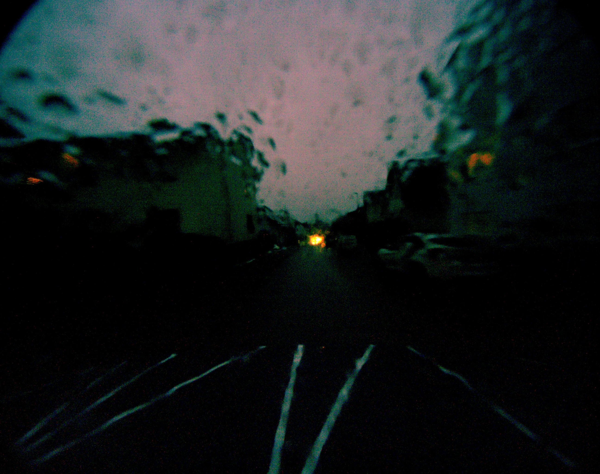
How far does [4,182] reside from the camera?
12354mm

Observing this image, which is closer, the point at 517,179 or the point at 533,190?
the point at 533,190

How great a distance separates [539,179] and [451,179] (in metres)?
4.00

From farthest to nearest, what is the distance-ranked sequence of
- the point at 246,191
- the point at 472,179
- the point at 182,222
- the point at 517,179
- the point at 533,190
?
the point at 246,191 → the point at 182,222 → the point at 472,179 → the point at 517,179 → the point at 533,190

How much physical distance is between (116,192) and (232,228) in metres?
6.11

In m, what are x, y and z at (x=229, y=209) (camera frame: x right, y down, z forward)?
(-4.70, -1.95, 13.82)

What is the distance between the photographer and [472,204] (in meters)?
8.95

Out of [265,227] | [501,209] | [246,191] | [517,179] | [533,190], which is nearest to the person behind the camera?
[533,190]

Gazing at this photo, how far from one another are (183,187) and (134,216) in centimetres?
311

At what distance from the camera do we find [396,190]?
20.1 meters

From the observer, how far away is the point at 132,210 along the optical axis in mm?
10772

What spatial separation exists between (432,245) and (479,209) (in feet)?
16.4

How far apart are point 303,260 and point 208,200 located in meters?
7.61

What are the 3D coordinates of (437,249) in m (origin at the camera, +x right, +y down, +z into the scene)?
(3.36, 0.26, 5.18)

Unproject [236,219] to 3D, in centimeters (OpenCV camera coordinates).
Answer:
(-459, -139, 1488)

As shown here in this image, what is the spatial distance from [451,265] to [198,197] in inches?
415

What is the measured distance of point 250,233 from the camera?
1789 cm

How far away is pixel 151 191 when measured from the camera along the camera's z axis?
10598 mm

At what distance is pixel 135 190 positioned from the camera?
1067cm

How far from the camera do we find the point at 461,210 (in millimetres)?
9597

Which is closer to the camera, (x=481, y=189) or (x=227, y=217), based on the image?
(x=481, y=189)

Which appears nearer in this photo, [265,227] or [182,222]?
[182,222]

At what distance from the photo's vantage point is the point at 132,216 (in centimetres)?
1078
